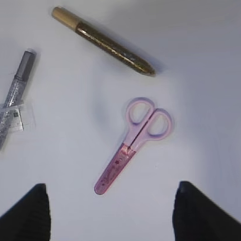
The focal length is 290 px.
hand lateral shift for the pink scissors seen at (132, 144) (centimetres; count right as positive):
+2.8
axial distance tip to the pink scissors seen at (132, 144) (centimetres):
18.5
